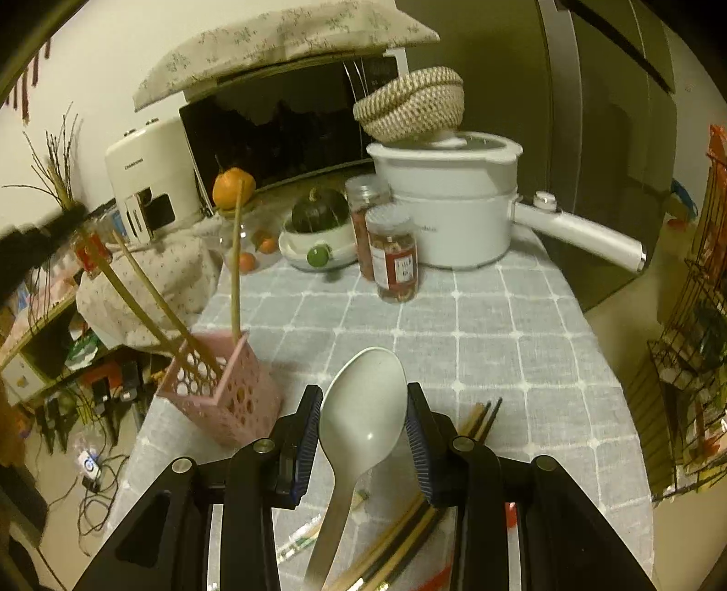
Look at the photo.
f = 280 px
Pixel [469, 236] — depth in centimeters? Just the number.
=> 36
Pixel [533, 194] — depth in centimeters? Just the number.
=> 47
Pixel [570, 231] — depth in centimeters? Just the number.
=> 29
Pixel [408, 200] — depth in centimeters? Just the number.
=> 35
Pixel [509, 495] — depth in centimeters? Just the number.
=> 6
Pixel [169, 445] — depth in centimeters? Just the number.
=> 24
